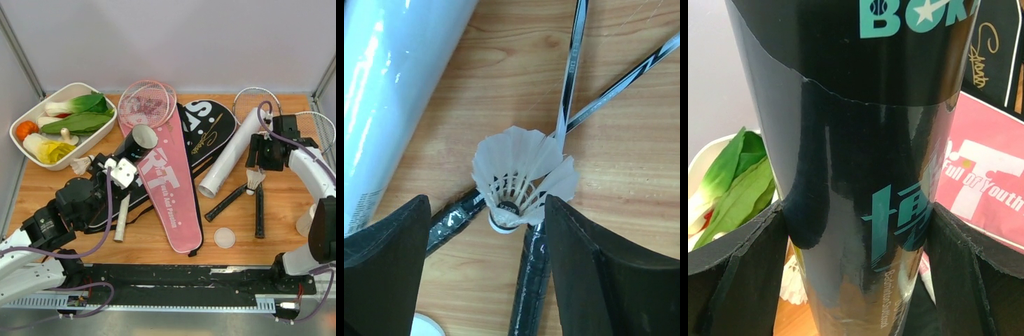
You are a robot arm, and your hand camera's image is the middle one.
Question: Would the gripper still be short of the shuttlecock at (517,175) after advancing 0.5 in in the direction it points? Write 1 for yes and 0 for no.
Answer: 1

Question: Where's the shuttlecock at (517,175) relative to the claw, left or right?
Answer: right

